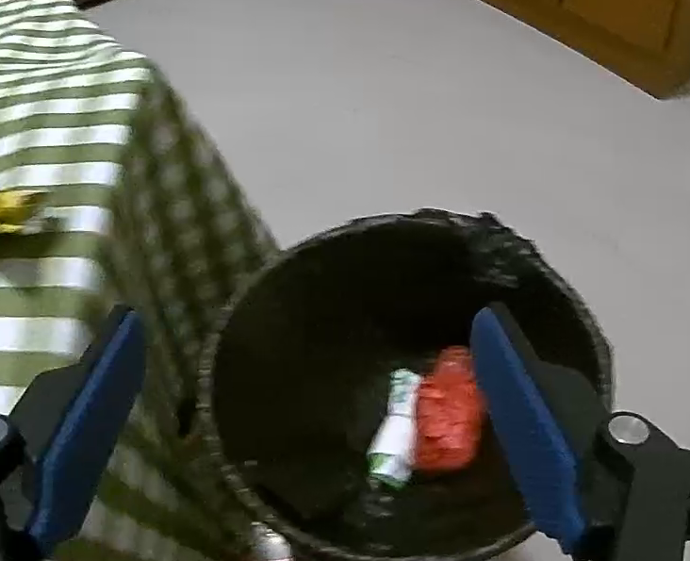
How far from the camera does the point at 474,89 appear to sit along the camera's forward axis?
126.7cm

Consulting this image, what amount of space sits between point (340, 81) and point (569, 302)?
3.604ft

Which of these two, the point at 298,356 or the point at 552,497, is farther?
the point at 298,356

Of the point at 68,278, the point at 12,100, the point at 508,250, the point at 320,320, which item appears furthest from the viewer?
the point at 320,320

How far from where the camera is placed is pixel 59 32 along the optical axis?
36.8 centimetres

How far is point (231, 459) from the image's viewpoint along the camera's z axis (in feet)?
0.895

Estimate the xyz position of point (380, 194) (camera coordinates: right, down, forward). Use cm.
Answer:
(6.5, -15.6, 106.1)

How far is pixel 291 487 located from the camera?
12.28 inches

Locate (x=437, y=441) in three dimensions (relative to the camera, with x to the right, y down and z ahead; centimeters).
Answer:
(5.5, 9.7, 33.5)

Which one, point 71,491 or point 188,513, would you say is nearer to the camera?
point 71,491

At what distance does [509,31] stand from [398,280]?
132.0 cm

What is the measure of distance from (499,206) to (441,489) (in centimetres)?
77.9

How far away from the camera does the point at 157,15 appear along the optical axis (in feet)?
5.166

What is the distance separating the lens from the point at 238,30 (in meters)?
1.482

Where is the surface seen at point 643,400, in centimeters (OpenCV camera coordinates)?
(43.9, 19.4, 77.6)

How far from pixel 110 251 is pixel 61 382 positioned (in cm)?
13.8

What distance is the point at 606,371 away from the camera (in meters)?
0.286

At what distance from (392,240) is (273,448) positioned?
0.146 m

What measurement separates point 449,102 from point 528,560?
950 millimetres

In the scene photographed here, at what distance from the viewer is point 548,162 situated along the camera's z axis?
1.106 meters

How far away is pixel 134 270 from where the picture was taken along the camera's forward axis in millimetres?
247

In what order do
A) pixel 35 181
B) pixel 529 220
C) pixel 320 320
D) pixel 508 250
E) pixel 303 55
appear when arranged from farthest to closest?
pixel 303 55 → pixel 529 220 → pixel 320 320 → pixel 508 250 → pixel 35 181

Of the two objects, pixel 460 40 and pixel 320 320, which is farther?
pixel 460 40
